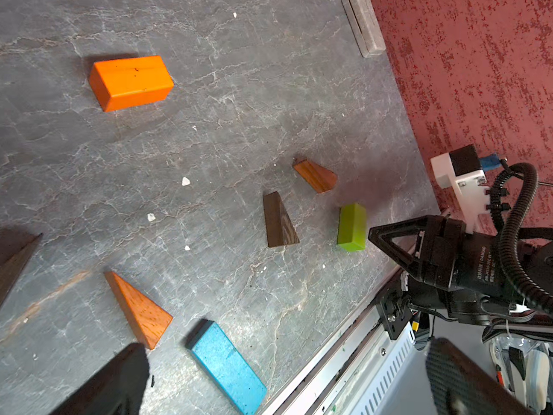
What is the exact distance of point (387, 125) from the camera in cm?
61.2

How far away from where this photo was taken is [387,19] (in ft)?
2.280

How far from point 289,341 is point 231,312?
85mm

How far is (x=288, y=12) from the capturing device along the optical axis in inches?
18.18

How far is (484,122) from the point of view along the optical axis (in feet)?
2.035

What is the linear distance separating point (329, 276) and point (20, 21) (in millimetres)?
405

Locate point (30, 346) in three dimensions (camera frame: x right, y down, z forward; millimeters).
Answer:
(-169, 89, 210)

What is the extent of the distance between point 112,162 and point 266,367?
0.814 feet

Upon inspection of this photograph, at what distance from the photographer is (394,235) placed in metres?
0.340

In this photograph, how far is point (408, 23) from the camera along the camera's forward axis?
2.183 ft

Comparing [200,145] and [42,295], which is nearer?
[42,295]

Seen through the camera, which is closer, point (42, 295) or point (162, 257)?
point (42, 295)

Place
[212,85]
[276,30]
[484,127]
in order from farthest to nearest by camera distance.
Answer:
[484,127] → [276,30] → [212,85]

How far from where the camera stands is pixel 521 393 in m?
0.704

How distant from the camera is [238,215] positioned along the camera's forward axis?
0.333 meters

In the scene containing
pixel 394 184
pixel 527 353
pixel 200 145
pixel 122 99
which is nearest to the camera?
pixel 122 99

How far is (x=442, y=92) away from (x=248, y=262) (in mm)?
626

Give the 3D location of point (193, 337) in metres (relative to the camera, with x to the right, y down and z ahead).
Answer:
(-0.077, 0.113, 0.278)

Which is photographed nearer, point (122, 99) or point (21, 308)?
point (21, 308)

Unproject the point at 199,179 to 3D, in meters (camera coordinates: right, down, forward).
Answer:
(-0.082, -0.029, 0.310)

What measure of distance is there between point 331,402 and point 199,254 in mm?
242

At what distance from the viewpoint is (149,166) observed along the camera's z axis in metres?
0.280

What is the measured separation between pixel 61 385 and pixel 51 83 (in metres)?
0.219
